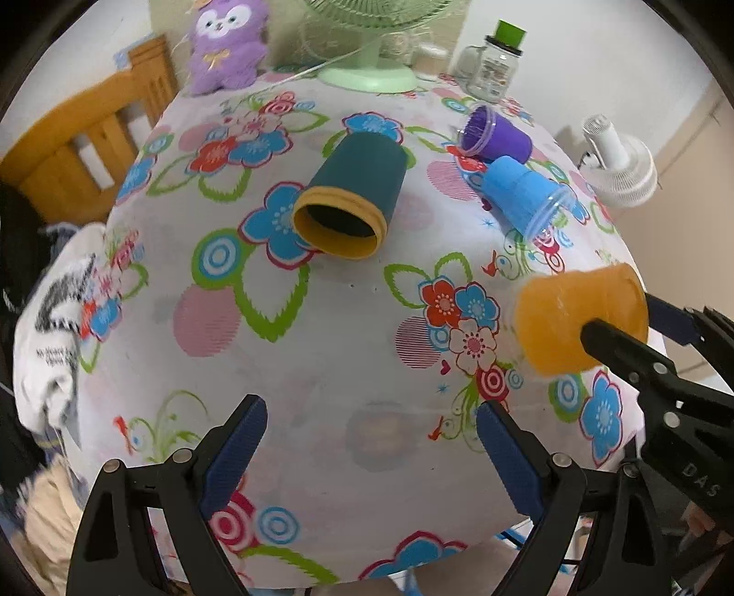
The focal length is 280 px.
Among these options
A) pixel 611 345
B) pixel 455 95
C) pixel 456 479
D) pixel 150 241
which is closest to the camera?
pixel 611 345

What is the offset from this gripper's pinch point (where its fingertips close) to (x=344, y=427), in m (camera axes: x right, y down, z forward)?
(-0.016, 0.034, 0.038)

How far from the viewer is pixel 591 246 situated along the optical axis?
0.898 ft

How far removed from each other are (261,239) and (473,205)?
0.670 ft

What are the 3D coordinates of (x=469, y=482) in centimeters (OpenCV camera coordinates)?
(7.0, 11.4, 16.4)

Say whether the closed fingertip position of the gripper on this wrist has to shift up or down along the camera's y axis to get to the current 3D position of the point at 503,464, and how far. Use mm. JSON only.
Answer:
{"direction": "down", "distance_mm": 18}

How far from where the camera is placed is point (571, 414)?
0.626 feet

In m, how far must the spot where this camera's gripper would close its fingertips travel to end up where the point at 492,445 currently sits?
0.062

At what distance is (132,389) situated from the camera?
15.0 cm

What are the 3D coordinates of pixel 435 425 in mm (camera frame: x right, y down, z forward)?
(44, 71, 177)

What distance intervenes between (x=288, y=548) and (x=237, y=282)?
0.630 feet

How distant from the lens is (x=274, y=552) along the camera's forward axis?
0.425ft

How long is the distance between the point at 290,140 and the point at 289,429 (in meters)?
0.286

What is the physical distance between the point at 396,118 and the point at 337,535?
43.5 cm

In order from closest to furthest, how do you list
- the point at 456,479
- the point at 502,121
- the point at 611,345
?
the point at 611,345 < the point at 456,479 < the point at 502,121

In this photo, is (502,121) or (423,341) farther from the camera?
(502,121)

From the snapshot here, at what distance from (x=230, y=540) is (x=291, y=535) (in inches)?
1.75

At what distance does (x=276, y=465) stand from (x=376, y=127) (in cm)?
35.8

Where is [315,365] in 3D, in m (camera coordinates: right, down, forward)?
(-0.035, 0.030, 0.180)

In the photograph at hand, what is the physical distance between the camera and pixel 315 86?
319 mm

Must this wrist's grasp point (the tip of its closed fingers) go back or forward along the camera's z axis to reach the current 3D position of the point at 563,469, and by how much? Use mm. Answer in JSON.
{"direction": "back", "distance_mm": 70}

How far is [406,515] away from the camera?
15.1 cm

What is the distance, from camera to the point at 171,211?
20.7 cm

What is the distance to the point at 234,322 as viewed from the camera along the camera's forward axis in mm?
182

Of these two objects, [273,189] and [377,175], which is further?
[273,189]

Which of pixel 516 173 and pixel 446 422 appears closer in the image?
pixel 446 422

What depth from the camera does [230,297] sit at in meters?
0.188
